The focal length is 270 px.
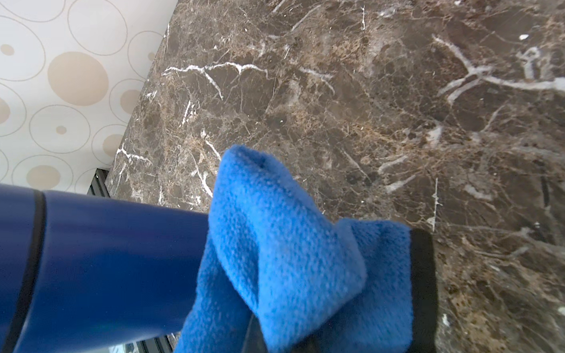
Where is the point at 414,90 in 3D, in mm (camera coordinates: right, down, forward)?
(106, -64, 215)

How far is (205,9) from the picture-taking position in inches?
18.55

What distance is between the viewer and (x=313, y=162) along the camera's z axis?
0.862ft

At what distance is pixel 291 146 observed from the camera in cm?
28.4

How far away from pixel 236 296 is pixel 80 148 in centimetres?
70.4

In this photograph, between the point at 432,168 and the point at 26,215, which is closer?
the point at 26,215

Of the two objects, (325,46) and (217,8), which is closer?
(325,46)

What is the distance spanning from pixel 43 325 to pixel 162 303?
42 mm

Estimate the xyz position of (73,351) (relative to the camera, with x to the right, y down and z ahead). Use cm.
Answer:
(-8.6, 6.7, 11.0)

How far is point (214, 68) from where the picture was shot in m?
0.41

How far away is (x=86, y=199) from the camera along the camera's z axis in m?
0.12

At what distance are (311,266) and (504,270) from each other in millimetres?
156

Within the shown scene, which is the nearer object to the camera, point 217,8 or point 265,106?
point 265,106

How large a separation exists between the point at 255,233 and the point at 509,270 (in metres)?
0.17

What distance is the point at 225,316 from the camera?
0.301 feet

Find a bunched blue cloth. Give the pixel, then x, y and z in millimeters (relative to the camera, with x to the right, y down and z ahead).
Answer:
(291, 251), at (3, 19, 75)

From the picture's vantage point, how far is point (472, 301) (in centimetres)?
16.8

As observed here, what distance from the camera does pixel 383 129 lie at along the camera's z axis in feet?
0.74
